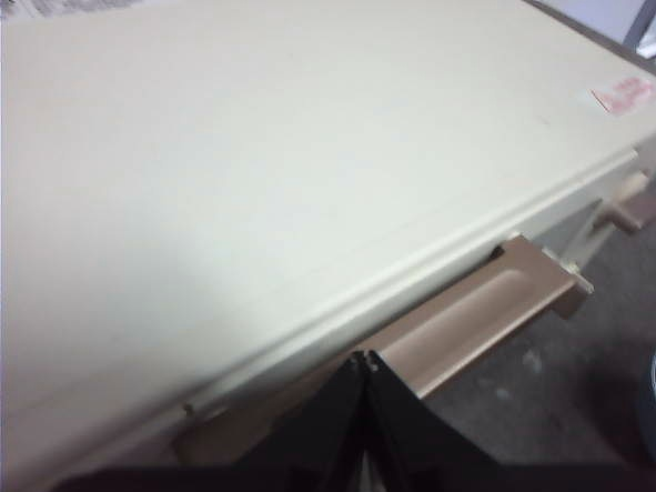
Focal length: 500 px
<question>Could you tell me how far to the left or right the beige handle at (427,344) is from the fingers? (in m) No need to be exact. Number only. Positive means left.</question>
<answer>-0.02</answer>
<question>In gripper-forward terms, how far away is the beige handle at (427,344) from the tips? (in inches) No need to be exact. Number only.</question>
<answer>1</answer>
